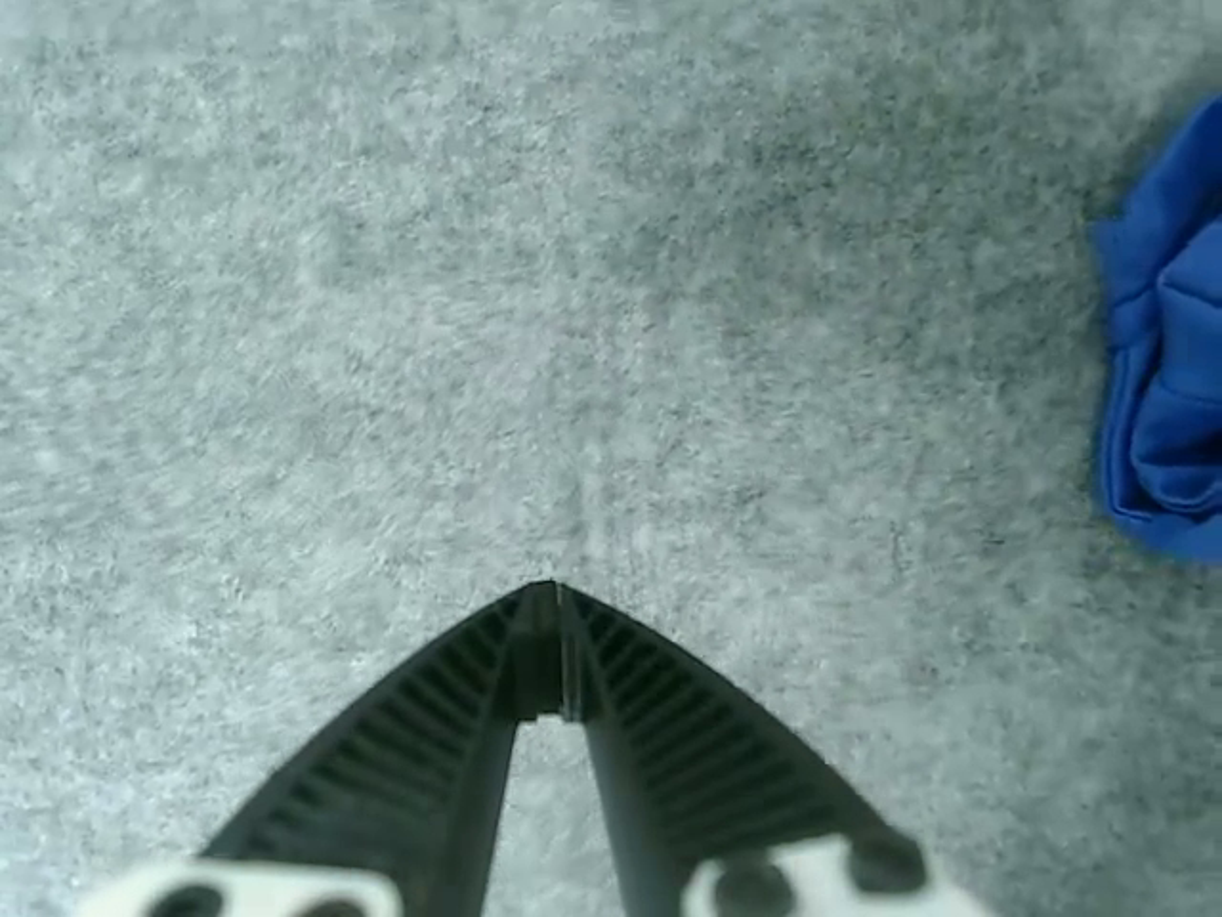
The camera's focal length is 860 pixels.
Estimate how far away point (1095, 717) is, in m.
0.219
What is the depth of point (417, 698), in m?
0.101
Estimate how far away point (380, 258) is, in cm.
20.7
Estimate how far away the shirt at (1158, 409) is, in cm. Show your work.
Real size ≈ 8.7 cm
Opposite edges: (1158, 159), (1158, 549)
Apparent size = 549 - 159 = 390 px
Distance from the camera = focal length · real size / apparent size = 860 · 8.7 / 390 = 19.2 cm
